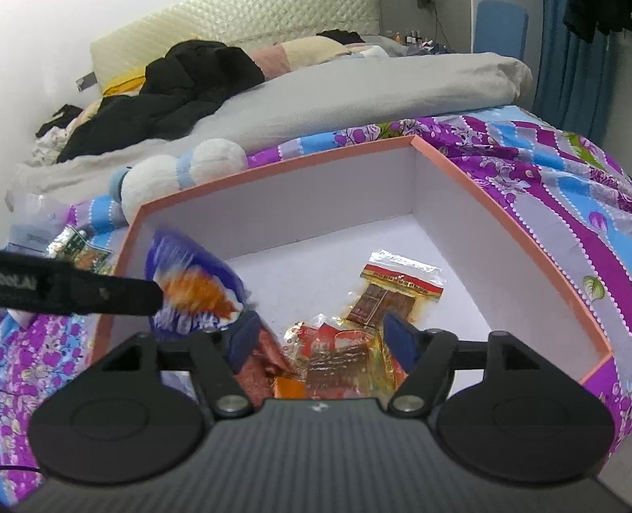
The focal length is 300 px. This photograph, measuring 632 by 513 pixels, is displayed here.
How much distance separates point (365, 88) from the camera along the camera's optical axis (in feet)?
1.922

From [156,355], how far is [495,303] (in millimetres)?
271

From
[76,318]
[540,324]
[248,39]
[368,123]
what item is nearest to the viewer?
[540,324]

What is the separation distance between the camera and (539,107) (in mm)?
1570

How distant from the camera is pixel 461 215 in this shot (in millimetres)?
266

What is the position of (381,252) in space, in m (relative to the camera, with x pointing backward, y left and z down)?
(-0.349, -0.077, -0.005)

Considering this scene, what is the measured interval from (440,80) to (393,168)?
46.5cm

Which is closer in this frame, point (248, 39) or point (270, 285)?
point (270, 285)

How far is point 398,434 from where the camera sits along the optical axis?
0.156ft

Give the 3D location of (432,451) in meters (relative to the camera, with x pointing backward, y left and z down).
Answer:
(-0.042, -0.020, 0.035)

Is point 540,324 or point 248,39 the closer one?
point 540,324

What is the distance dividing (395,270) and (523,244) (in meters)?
0.158

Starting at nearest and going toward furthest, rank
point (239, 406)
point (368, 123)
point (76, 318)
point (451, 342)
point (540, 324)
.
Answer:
1. point (239, 406)
2. point (451, 342)
3. point (540, 324)
4. point (76, 318)
5. point (368, 123)

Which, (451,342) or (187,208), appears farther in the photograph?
(187,208)

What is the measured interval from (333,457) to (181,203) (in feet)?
1.053

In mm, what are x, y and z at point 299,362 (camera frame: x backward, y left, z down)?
(-248, 14, 92)

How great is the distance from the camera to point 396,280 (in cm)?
31.6

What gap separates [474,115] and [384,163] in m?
0.474

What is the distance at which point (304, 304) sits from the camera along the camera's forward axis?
316 mm

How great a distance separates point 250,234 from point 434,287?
0.220 metres

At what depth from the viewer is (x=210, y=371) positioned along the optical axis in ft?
0.229

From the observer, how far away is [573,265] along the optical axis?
27.1 centimetres

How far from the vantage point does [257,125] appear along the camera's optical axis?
52.3cm
